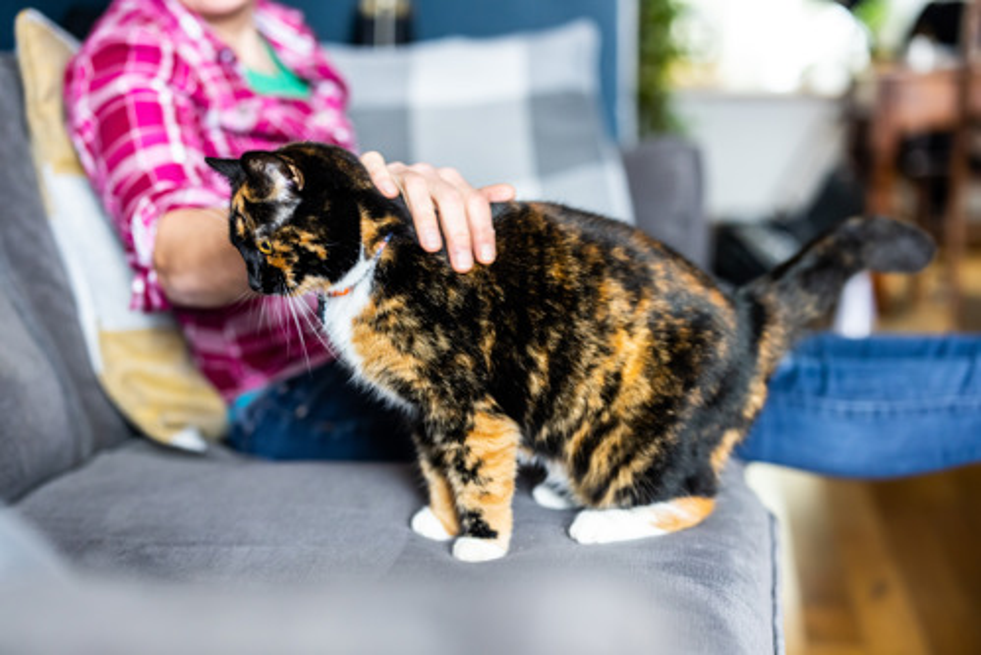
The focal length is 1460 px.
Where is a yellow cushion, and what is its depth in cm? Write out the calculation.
Location: (103, 266)
Opposite edges: (16, 22), (181, 447)
Size in pixels = sqrt((181 - 16)^2 + (447 - 22)^2) = 456 px
Physical size ≈ 44.9 cm
Depth = focal length * physical size / size in pixels = 1460 * 44.9 / 456 = 143.8 cm
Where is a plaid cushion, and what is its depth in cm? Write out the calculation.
Location: (494, 111)
Opposite edges: (337, 63), (616, 150)
Size in pixels = sqrt((616 - 337)^2 + (150 - 63)^2) = 292 px
Physical size ≈ 35.1 cm
Depth = focal length * physical size / size in pixels = 1460 * 35.1 / 292 = 175.5 cm
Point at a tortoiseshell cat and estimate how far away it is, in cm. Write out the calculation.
Location: (539, 345)
Opposite edges: (250, 274), (763, 398)
Size in pixels = sqrt((763 - 250)^2 + (398 - 274)^2) = 528 px
Physical size ≈ 42.3 cm
Depth = focal length * physical size / size in pixels = 1460 * 42.3 / 528 = 117.0 cm
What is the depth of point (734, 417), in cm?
121.6
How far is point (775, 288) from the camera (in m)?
1.289
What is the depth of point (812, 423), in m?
1.431
